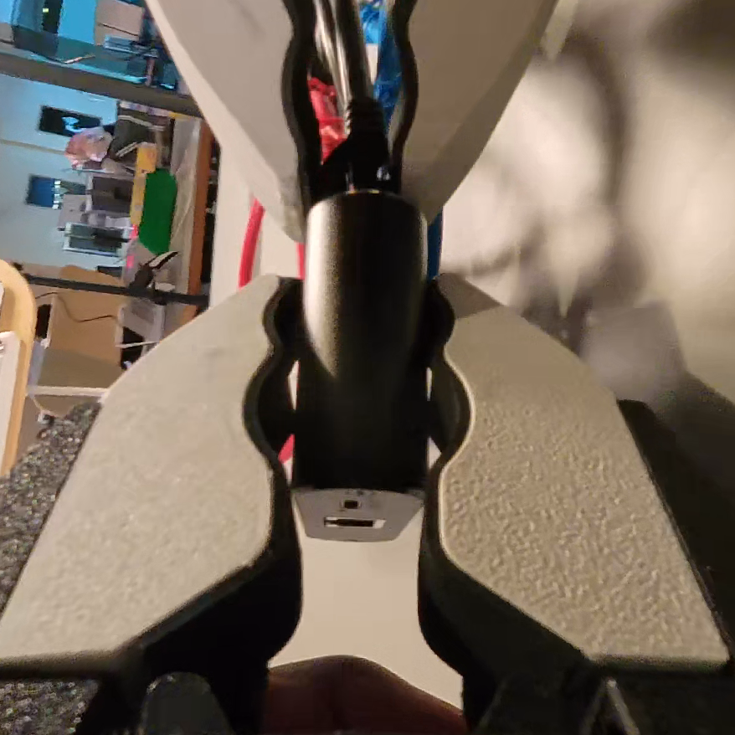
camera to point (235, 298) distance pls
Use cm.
11.6 cm.

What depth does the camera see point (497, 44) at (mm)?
108 mm.

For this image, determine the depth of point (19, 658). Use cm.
6.3 cm.

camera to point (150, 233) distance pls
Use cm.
222.4 cm.

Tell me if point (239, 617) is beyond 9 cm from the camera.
No.

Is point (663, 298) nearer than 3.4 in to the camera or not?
No.

